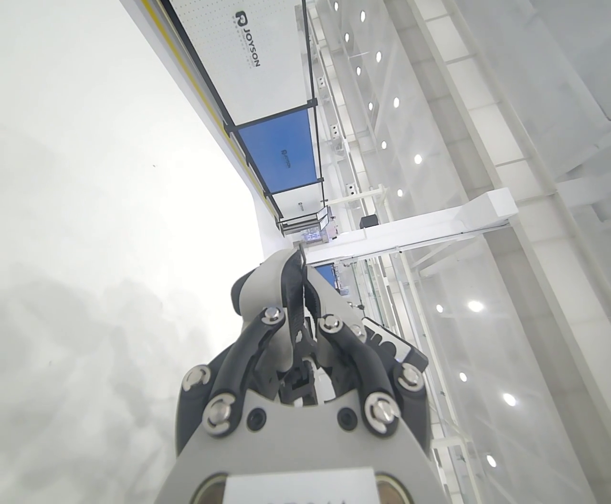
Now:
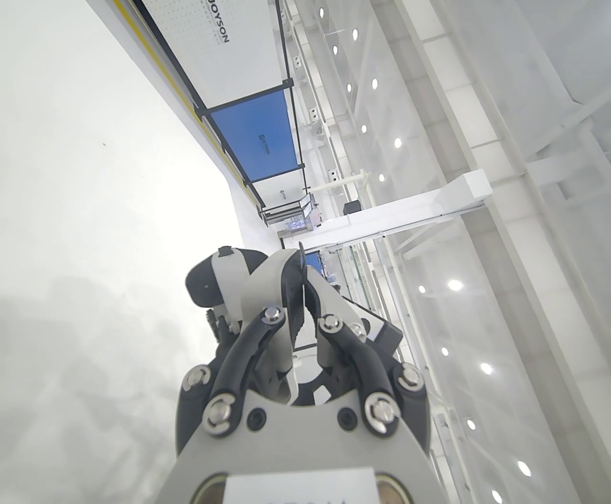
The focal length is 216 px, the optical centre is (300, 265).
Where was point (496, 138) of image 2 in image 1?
[522, 157]
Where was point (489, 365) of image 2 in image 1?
[513, 396]
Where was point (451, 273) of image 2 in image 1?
[471, 293]
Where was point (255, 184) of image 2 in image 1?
[274, 196]
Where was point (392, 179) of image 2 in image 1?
[411, 194]
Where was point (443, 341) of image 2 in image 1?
[461, 365]
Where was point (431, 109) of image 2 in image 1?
[454, 127]
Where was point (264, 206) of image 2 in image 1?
[282, 217]
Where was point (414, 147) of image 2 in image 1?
[435, 163]
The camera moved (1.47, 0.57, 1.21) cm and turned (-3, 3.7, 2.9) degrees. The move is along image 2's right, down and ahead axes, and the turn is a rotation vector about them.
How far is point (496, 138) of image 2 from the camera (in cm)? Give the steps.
Same point in image 1: (522, 157)
Lens distortion: too large to triangulate
Depth by eye ≈ 228.3 cm
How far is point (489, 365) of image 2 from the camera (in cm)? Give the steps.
Same point in image 1: (513, 396)
Lens distortion: too large to triangulate
Depth by eye ≈ 296.7 cm
